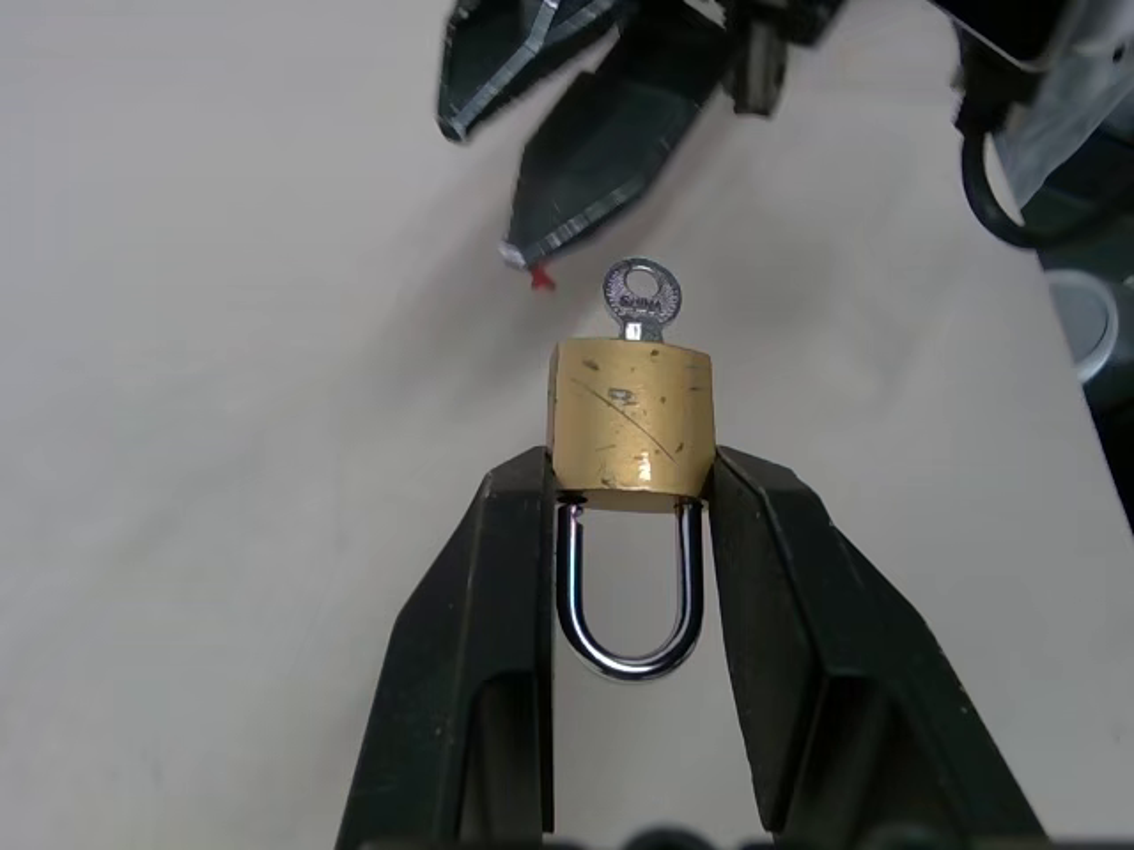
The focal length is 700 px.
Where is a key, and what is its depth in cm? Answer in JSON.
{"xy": [638, 294], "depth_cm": 10.6}
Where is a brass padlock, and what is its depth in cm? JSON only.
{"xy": [631, 415], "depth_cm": 9.4}
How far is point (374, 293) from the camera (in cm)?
19.9
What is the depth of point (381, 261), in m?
0.203
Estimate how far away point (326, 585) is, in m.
0.161
